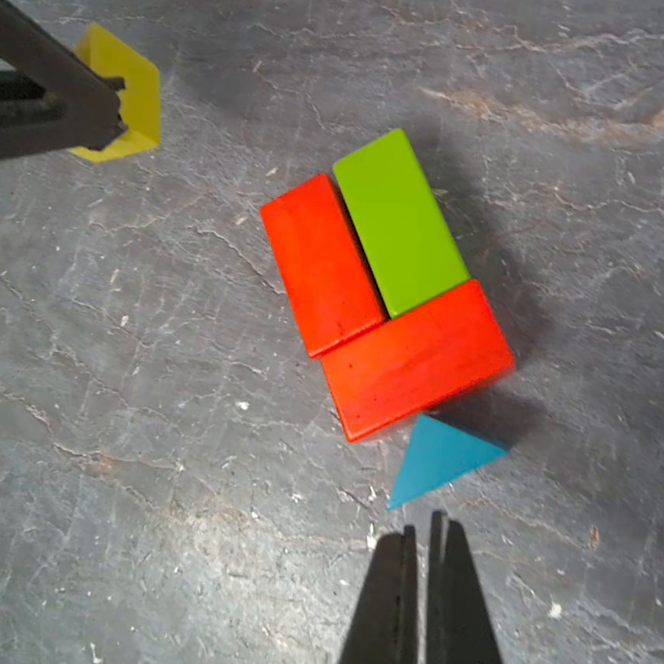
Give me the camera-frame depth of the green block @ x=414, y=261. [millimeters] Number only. 182
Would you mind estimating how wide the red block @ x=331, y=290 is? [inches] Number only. 1.2
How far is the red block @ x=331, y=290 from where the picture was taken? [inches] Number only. 7.3
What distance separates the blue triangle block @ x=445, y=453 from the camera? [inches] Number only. 6.5
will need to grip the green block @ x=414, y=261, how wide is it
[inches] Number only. 1.2
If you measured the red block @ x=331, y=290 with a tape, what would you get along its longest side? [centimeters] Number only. 5.8
